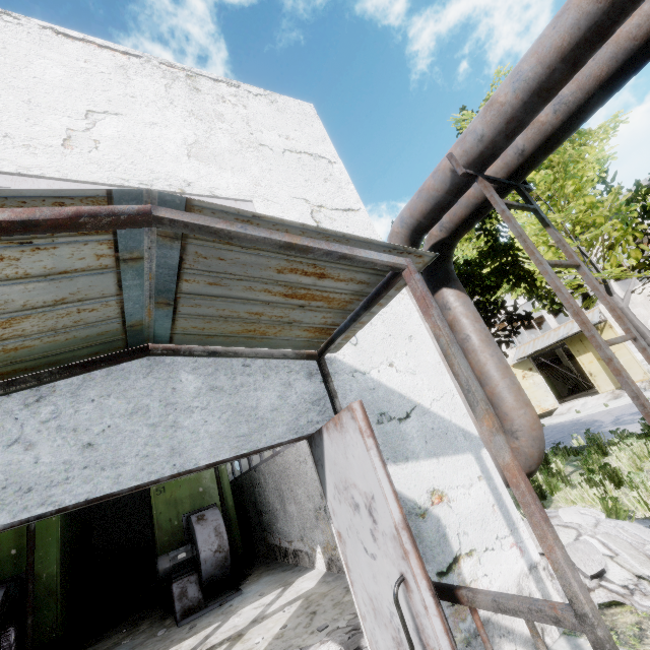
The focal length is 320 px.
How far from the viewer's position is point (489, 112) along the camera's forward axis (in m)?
3.97

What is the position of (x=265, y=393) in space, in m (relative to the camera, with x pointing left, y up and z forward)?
(0.53, -0.61, 2.90)

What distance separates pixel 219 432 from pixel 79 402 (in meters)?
0.99

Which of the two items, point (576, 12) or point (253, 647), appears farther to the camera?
point (253, 647)

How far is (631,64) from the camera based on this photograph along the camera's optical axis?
3.68 m

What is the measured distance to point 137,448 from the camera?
230 cm

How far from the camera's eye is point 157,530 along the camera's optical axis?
27.6 feet

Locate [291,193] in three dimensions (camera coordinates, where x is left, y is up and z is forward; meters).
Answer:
(0.46, 1.82, 4.50)

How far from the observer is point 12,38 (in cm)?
374

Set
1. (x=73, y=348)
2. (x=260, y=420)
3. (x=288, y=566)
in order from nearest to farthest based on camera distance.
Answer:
1. (x=73, y=348)
2. (x=260, y=420)
3. (x=288, y=566)

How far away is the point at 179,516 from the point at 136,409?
817cm

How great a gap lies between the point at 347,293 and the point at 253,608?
6.99 metres

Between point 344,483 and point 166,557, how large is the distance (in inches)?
310

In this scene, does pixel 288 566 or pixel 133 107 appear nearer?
pixel 133 107

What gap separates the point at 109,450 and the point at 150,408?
14.2 inches

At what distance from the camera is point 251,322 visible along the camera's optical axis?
2.55 meters

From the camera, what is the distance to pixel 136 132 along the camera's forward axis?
382cm

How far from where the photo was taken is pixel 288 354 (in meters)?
3.05

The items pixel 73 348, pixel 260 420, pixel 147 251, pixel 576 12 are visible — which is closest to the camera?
pixel 147 251

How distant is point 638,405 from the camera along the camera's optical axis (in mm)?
3207

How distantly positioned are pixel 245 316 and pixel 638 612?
4.28 meters

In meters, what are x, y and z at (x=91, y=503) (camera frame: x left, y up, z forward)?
(1.47, -1.13, 2.05)

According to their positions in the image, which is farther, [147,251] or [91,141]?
[91,141]
